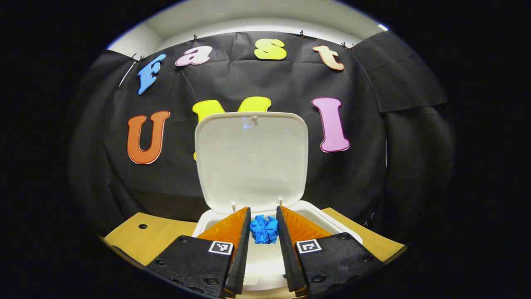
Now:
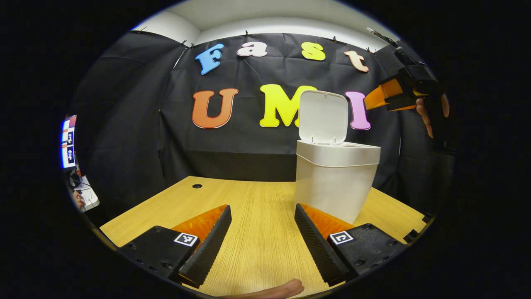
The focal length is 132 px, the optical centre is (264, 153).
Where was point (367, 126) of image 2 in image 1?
[344, 145]
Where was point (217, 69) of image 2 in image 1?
[153, 86]
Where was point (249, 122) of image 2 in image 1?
[182, 155]
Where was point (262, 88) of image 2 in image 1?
[195, 107]
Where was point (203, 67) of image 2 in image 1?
[141, 85]
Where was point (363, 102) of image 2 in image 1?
[338, 112]
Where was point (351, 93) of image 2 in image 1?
[320, 100]
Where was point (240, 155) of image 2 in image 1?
[177, 197]
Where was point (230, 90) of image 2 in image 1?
[161, 113]
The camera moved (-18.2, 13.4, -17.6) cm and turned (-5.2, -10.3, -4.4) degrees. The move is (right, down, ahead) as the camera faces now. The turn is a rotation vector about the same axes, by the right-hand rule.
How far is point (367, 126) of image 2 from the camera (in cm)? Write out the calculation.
Match in image 1: (344, 145)
Lens distortion: too large to triangulate
Depth by eye ≈ 65.7 cm
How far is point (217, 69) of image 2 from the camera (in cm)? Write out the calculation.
Match in image 1: (153, 86)
Lens distortion: too large to triangulate
Depth by eye ≈ 68.3 cm
